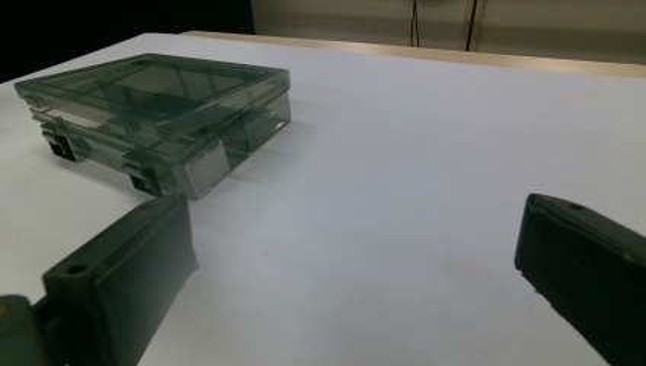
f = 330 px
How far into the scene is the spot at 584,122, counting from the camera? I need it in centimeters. Estimated at 25.7 cm.
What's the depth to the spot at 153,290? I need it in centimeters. About 7.0 cm from the camera.
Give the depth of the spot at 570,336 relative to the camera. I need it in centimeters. Maybe 13.9 cm.
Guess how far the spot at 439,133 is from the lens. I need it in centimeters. Close to 27.0 cm.
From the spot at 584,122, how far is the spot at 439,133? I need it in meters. Looks like 0.111 m.
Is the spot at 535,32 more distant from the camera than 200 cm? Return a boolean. False
